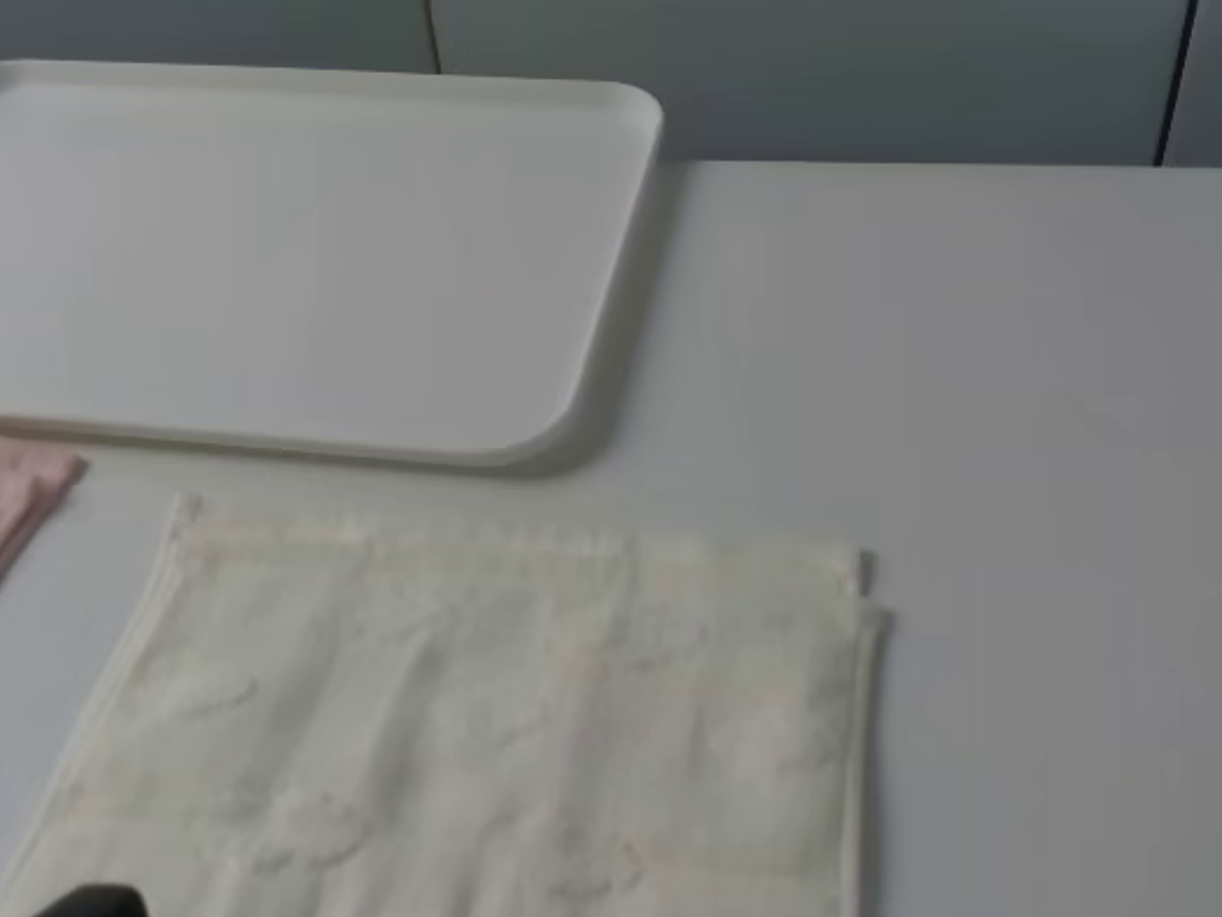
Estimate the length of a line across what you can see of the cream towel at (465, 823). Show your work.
Actual size ≈ 24.3 cm
Endpoints: (44, 798), (861, 847)
Apparent size = sqrt((861 - 44)^2 + (847 - 798)^2) = 818 px
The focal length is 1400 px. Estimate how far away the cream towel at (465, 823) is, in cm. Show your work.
Depth = focal length * actual size / apparent size = 1400 * 24.3 / 818 = 41.6 cm
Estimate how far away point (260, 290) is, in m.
0.582
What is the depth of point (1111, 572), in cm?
45.1
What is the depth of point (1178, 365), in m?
0.509
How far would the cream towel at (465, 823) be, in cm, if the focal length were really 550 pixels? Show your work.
Depth = focal length * actual size / apparent size = 550 * 24.3 / 818 = 16.3 cm
